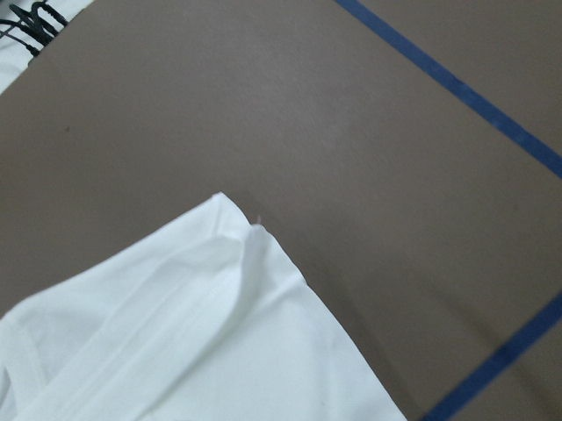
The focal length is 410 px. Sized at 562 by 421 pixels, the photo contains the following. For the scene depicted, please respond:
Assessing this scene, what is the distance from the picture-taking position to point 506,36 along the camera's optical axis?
25.1 centimetres

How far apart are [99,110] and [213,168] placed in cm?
11.3

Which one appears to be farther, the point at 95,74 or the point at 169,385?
the point at 95,74

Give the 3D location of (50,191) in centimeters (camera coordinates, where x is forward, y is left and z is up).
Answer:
(31.3, 17.9, 1.4)

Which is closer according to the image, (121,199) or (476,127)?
(476,127)

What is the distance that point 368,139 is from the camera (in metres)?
0.26

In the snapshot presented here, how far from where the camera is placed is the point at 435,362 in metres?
0.23

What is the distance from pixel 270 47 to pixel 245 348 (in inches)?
8.12

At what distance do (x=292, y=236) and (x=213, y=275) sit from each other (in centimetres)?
5.7

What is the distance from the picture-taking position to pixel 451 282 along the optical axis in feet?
0.76

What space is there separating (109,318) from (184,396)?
0.248 feet

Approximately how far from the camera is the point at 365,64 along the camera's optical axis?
0.888ft

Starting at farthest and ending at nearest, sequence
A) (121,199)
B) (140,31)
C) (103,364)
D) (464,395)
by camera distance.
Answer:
(140,31) → (121,199) → (103,364) → (464,395)

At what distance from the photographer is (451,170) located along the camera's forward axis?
0.799ft

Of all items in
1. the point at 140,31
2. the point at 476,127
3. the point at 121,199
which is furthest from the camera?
the point at 140,31

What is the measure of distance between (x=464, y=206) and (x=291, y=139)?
116mm

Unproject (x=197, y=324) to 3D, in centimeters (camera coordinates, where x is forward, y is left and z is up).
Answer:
(25.9, 5.4, -7.4)

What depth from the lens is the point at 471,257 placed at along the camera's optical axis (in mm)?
231

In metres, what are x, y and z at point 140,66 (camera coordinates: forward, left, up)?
(0.317, 0.111, 0.112)

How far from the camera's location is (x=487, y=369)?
0.716 feet

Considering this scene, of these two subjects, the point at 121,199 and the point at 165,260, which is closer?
the point at 165,260

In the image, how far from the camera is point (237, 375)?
0.804ft

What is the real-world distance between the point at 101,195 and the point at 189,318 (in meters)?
0.12
